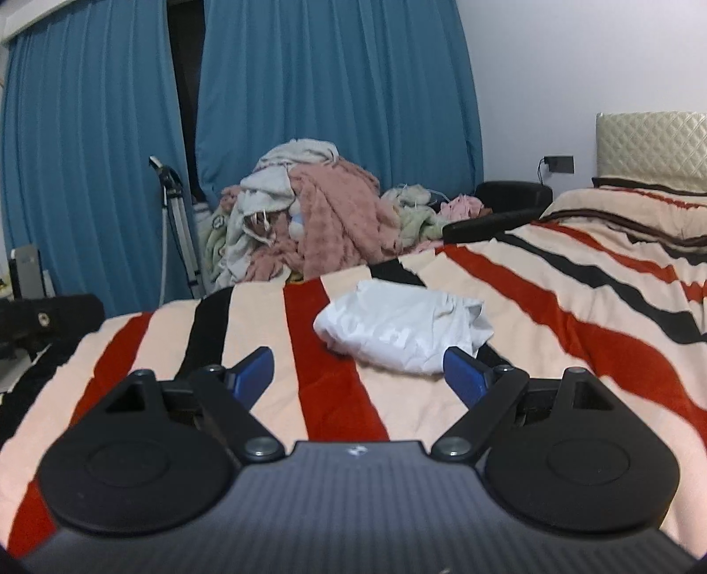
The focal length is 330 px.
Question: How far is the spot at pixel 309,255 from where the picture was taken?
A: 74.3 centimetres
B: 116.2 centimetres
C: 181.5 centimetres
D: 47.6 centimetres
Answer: B

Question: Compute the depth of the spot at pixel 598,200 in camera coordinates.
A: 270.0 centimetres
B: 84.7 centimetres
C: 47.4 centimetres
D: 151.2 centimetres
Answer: B

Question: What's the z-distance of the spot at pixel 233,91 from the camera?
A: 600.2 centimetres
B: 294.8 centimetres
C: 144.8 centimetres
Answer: C

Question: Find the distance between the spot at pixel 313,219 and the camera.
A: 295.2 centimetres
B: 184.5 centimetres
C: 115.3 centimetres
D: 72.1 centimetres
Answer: C

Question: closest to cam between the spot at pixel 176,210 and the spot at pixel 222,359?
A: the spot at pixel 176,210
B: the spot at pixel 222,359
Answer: B

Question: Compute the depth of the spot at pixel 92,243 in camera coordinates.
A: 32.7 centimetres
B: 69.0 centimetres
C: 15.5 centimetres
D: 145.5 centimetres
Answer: D

